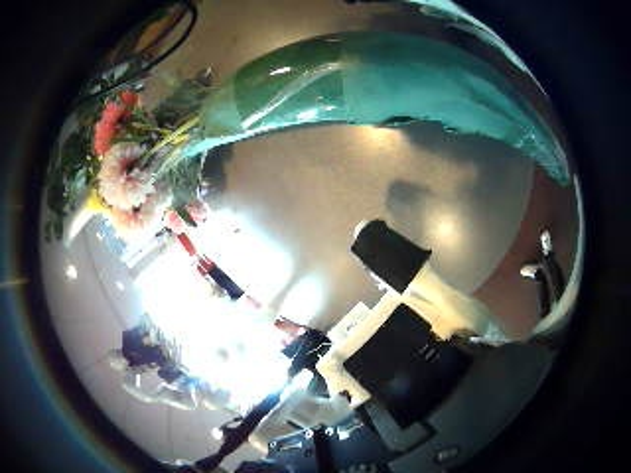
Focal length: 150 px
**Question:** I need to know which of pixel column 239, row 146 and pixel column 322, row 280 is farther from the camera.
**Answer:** pixel column 322, row 280

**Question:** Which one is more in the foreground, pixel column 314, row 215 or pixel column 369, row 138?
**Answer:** pixel column 369, row 138

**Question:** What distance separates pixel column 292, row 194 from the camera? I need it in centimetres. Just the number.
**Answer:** 13.2

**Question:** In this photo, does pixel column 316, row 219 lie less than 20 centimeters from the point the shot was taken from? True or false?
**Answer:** True

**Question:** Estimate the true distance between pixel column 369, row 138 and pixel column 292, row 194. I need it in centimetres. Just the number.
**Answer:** 7.9

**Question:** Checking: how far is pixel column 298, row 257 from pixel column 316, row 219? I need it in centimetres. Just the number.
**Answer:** 7.0

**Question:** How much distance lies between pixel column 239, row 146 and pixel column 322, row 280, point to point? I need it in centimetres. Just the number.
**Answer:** 18.6

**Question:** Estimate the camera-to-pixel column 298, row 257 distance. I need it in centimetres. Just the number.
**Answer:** 18.7

